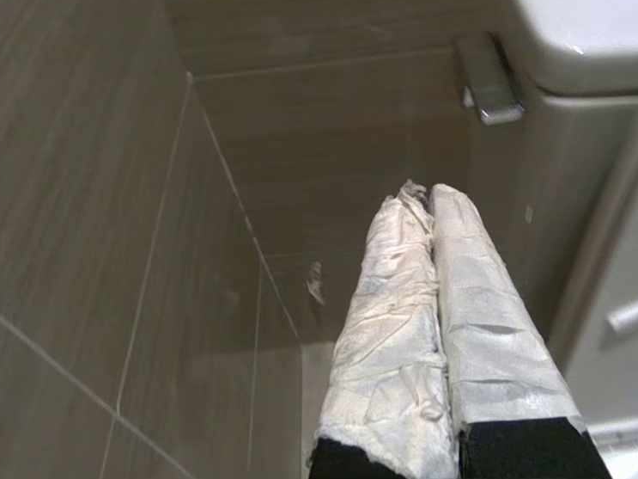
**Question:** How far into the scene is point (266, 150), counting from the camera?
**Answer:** Roughly 68.5 centimetres.

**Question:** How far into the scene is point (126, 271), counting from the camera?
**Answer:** Roughly 44.2 centimetres.

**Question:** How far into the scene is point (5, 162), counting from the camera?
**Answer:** Roughly 32.1 centimetres.

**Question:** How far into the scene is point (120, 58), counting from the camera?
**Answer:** Roughly 45.2 centimetres.

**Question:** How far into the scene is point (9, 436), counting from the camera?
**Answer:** Roughly 29.7 centimetres.

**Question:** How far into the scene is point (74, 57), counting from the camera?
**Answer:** Roughly 39.2 centimetres.

